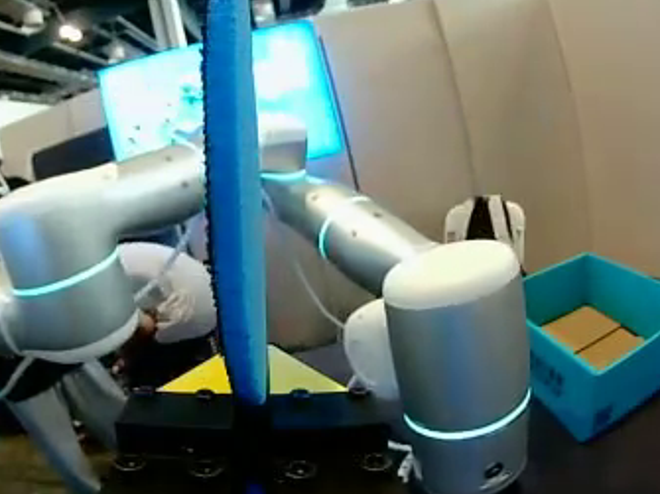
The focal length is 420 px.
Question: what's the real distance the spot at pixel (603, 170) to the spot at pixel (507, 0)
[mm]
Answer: Roughly 1123 millimetres.

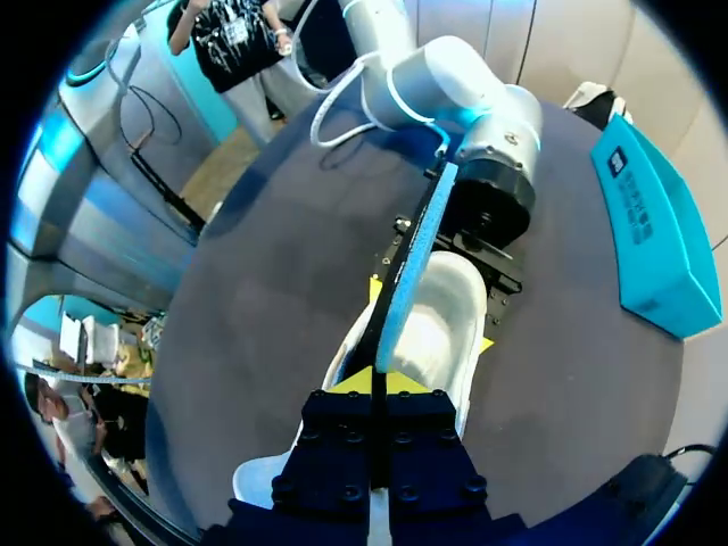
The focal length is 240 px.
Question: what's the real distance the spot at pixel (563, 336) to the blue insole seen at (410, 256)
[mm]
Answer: Roughly 239 millimetres.

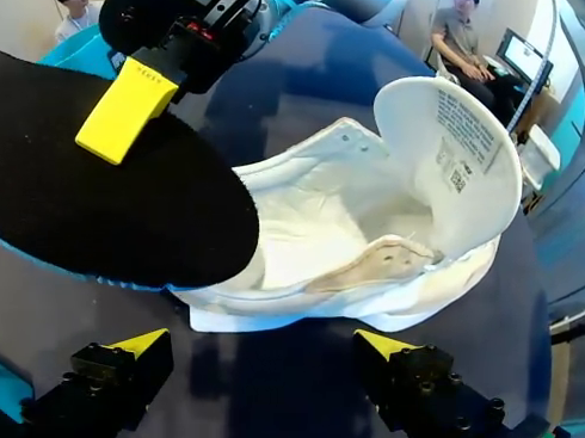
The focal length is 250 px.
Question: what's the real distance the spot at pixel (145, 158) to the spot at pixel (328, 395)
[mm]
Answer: Roughly 195 millimetres.

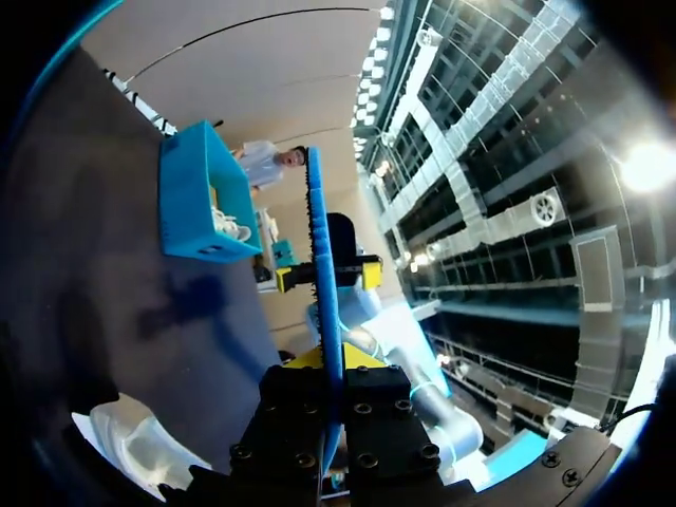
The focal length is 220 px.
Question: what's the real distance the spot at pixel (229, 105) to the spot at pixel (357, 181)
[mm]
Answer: Roughly 1845 millimetres.

